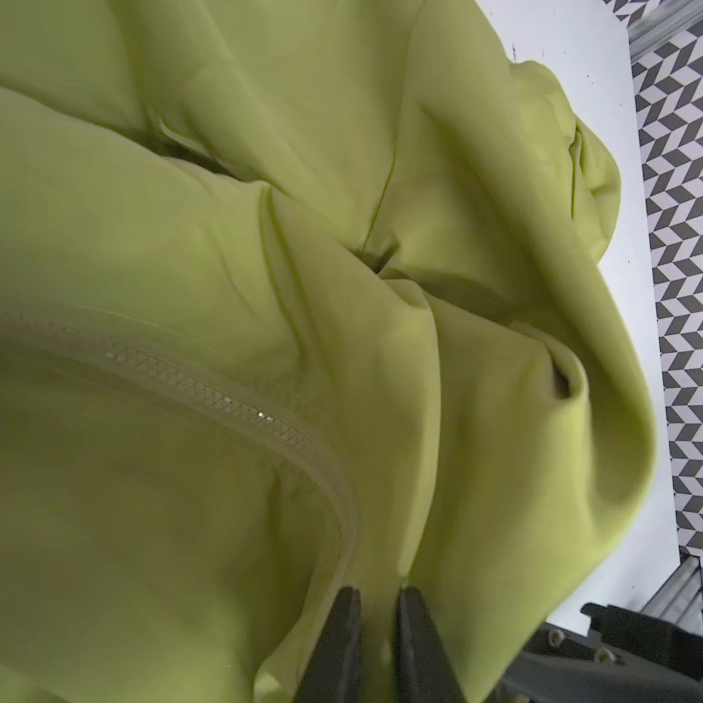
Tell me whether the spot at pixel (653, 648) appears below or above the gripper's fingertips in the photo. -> The spot at pixel (653, 648) appears below the gripper's fingertips in the photo.
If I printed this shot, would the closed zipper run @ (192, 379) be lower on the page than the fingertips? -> No.
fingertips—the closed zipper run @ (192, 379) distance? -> It measures 0.082 m.
